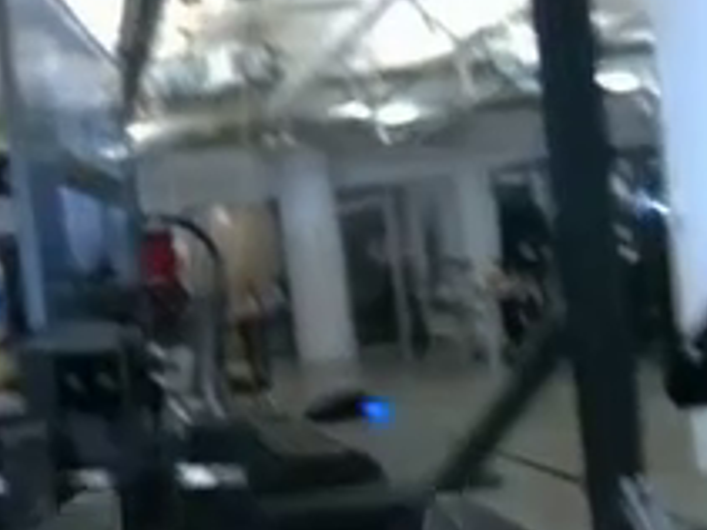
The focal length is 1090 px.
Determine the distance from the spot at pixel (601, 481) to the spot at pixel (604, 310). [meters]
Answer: 0.118 meters
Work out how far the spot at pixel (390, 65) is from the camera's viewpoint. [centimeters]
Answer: 449.8 centimeters
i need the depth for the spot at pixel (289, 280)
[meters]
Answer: 4.370 meters
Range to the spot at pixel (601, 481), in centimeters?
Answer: 76.9 centimeters
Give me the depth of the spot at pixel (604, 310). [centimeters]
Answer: 75.9 centimeters
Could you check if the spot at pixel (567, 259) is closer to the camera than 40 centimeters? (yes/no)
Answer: no
